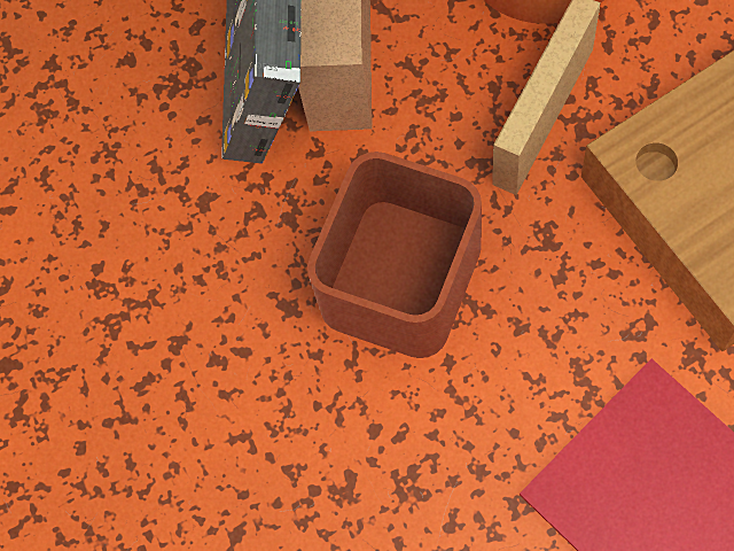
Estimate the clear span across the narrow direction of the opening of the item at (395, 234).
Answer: 2.1 inches
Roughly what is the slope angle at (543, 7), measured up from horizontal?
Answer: 82 deg
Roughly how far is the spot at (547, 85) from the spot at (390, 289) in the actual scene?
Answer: 4.6 inches
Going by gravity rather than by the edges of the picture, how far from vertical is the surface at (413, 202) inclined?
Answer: 0 deg
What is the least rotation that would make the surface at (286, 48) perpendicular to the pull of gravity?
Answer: 20 deg
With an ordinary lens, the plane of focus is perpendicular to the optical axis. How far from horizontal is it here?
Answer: 21 deg
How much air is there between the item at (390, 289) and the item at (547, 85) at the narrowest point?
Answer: 0.9 inches
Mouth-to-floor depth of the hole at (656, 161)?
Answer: 0.4 inches
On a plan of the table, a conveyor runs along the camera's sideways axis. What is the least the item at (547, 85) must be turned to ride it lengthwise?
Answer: 62 deg
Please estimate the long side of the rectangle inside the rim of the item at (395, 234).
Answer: 2.5 inches
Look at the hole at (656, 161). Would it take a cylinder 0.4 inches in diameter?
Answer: Yes
